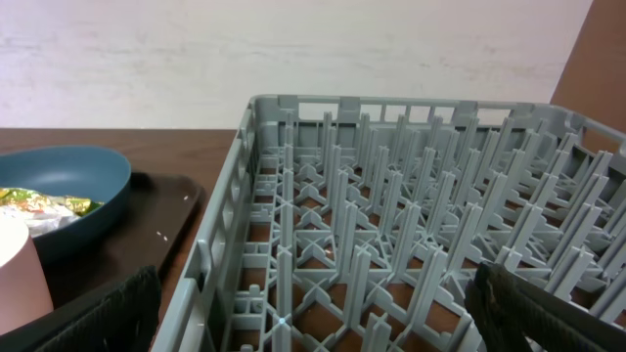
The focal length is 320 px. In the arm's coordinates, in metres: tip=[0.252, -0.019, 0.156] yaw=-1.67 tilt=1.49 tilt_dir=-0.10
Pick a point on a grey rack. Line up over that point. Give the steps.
Grey rack: pixel (392, 197)
Where the gripper would land: below the picture
Offset right in the picture ≈ 0.082 m
Offset up in the picture ≈ 0.200 m
Picture right, in the arm's axes = (cos(yaw), sin(yaw)) = (cos(-1.67), sin(-1.67)) = (-0.099, -0.995)
Picture up, in the arm's axes = (-sin(yaw), cos(yaw)) = (0.995, -0.099)
Move = offset right × picture right + offset up × picture up = 0.082 × (-0.099, -0.995) + 0.200 × (0.995, -0.099) = (0.191, -0.101) m
New position = tip + move = (0.252, -0.019) + (0.191, -0.101) = (0.443, -0.120) m
Distance to move = √(0.191² + (-0.101)²) = 0.216 m
Lined up before moving (within 0.02 m)? 0.216 ≥ 0.02, so no
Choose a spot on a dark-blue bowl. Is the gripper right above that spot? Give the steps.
Dark-blue bowl: pixel (83, 171)
Where the gripper would land: below the picture
Offset right in the picture ≈ -0.295 m
Offset up in the picture ≈ 0.290 m
Picture right, in the arm's axes = (cos(yaw), sin(yaw)) = (cos(-1.67), sin(-1.67)) = (-0.099, -0.995)
Picture up, in the arm's axes = (-sin(yaw), cos(yaw)) = (0.995, -0.099)
Move = offset right × picture right + offset up × picture up = -0.295 × (-0.099, -0.995) + 0.290 × (0.995, -0.099) = (0.318, 0.265) m
New position = tip + move = (0.252, -0.019) + (0.318, 0.265) = (0.570, 0.246) m
Distance to move = √(0.318² + 0.265²) = 0.414 m
Lined up (within 0.02 m)? 0.414 ≥ 0.02, so no
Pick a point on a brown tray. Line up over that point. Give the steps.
Brown tray: pixel (135, 244)
Where the gripper would land: below the picture
Offset right in the picture ≈ -0.183 m
Offset up in the picture ≈ 0.187 m
Picture right, in the arm's axes = (cos(yaw), sin(yaw)) = (cos(-1.67), sin(-1.67)) = (-0.099, -0.995)
Picture up, in the arm's axes = (-sin(yaw), cos(yaw)) = (0.995, -0.099)
Move = offset right × picture right + offset up × picture up = -0.183 × (-0.099, -0.995) + 0.187 × (0.995, -0.099) = (0.204, 0.164) m
New position = tip + move = (0.252, -0.019) + (0.204, 0.164) = (0.456, 0.145) m
Distance to move = √(0.204² + 0.164²) = 0.262 m
Lined up before moving (within 0.02 m)? 0.262 ≥ 0.02, so no
